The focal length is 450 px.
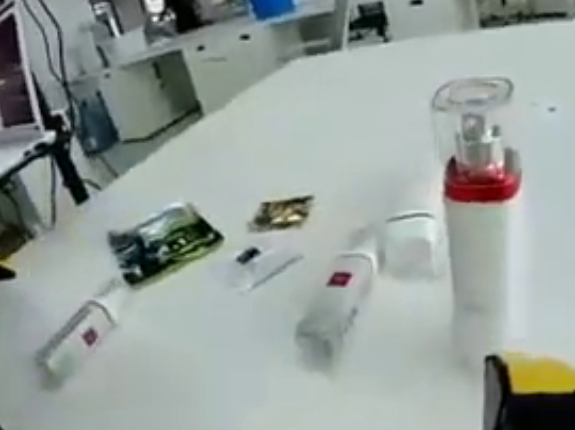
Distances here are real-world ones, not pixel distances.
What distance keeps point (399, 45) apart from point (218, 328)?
0.96 metres

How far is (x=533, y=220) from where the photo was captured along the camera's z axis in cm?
35.5

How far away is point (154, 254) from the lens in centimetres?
49.9

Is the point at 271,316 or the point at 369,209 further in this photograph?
the point at 369,209

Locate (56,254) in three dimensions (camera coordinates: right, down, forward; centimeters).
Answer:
(-32.7, 6.3, 58.0)

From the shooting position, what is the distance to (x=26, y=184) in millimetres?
1984

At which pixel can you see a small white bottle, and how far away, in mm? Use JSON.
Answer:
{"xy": [73, 341], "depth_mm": 357}

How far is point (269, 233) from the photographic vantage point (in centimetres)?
47.7

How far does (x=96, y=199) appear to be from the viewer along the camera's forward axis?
2.418 ft

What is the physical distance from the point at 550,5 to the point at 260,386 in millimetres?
4953

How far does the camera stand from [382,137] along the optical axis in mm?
607

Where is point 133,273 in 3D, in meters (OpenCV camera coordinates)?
(-0.170, 0.068, 0.476)

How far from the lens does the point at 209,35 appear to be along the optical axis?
10.034 ft

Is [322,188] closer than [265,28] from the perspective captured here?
Yes

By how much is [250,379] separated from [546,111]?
497 mm

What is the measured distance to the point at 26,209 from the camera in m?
2.03

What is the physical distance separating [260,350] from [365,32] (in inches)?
129.84

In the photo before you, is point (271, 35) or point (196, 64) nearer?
point (271, 35)
